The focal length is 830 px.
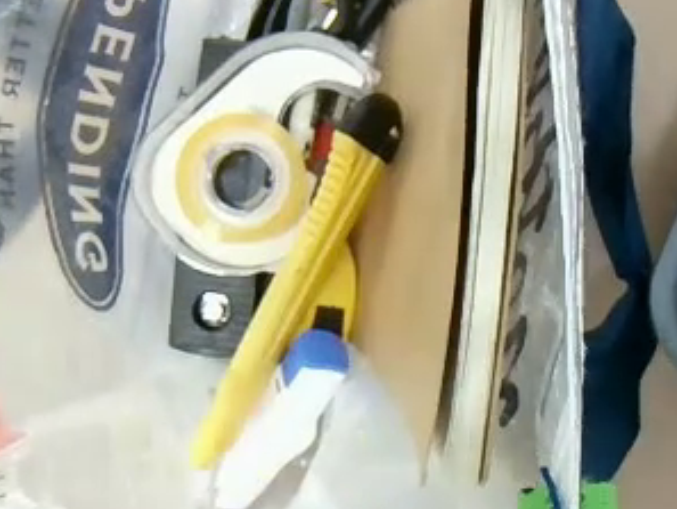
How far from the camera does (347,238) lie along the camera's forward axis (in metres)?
0.306

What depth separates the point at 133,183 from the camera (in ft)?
1.013

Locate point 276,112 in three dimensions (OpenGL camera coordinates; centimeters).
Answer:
(-2.4, 5.2, -30.4)

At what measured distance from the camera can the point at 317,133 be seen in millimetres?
308

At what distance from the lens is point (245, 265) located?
298 millimetres

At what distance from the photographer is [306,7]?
1.112 feet

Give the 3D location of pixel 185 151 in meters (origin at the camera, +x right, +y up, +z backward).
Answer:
(-0.056, 0.037, -0.296)

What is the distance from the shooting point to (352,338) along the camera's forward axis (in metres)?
0.304

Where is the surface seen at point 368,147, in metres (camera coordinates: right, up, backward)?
(0.010, 0.038, -0.288)

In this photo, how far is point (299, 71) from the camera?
304 mm

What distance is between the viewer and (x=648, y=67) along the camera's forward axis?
0.320 metres

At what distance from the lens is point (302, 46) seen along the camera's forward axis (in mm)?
305
